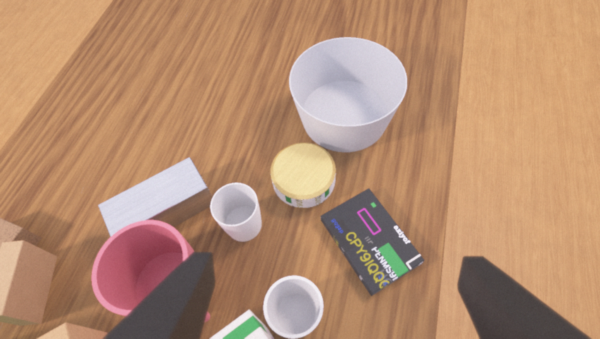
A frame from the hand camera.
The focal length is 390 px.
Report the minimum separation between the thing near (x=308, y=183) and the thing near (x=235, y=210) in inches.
around 1.3 inches
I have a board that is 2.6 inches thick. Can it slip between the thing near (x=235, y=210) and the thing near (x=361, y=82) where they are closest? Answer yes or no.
yes
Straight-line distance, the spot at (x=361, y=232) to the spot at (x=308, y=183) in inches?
around 3.5 inches
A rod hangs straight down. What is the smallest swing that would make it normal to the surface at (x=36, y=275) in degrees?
around 90 deg
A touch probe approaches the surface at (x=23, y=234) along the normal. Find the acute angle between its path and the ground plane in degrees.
around 0 deg
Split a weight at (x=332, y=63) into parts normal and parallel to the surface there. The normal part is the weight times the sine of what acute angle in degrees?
around 10 deg
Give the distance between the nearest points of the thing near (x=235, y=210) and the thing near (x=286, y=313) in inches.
around 2.9 inches
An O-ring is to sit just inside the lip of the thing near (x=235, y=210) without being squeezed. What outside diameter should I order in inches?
around 2.1 inches
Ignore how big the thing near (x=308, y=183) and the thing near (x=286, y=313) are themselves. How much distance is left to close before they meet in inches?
around 4.0 inches
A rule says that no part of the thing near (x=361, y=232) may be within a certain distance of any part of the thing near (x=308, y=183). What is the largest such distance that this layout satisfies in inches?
around 0.7 inches
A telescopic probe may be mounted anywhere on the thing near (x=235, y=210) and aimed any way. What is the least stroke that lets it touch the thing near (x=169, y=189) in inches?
around 0.9 inches
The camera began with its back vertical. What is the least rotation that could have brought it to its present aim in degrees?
around 61 deg
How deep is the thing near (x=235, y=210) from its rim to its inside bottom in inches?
around 2.3 inches
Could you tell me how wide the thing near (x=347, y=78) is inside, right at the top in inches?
around 6.0 inches
